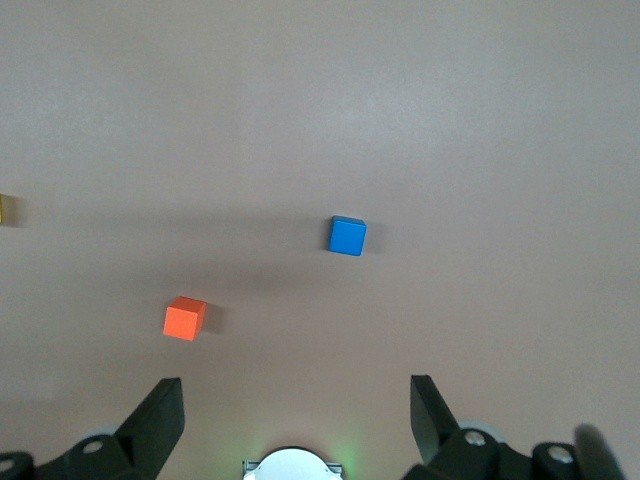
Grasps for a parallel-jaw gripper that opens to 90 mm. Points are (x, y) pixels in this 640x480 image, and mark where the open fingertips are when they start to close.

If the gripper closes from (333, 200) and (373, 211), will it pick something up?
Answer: No

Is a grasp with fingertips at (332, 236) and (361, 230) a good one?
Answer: No

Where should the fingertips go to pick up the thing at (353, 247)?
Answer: [[324, 230], [368, 238]]

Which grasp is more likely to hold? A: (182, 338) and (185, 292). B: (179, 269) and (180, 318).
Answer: A

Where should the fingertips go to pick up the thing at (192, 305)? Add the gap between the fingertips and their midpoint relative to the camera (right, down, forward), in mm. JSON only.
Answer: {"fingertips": [[163, 304], [211, 326]], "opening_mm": 86, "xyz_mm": [-225, 124, 643]}

